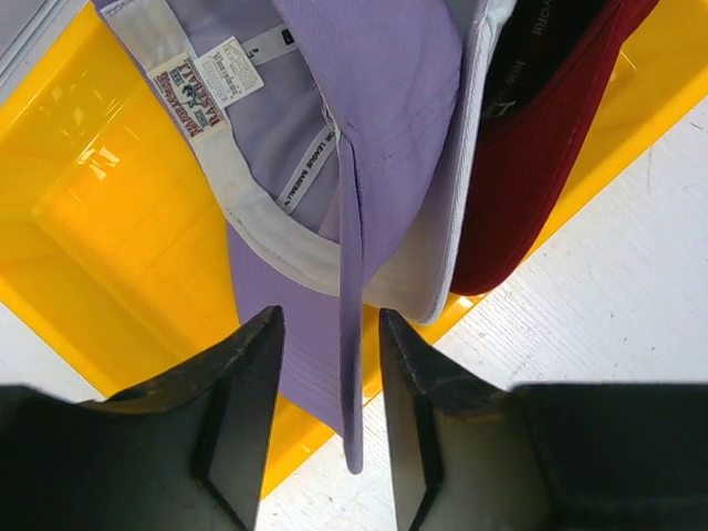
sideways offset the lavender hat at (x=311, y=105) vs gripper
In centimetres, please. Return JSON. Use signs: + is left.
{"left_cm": 1.6}

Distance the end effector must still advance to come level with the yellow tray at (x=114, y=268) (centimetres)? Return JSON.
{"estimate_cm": 10.4}

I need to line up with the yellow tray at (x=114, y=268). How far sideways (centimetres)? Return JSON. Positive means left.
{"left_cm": 15.3}

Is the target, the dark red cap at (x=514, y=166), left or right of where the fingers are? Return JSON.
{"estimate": "right"}

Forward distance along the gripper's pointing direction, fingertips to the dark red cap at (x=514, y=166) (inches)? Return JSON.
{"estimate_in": 2.8}

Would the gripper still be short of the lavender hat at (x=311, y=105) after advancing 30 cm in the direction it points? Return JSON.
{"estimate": false}

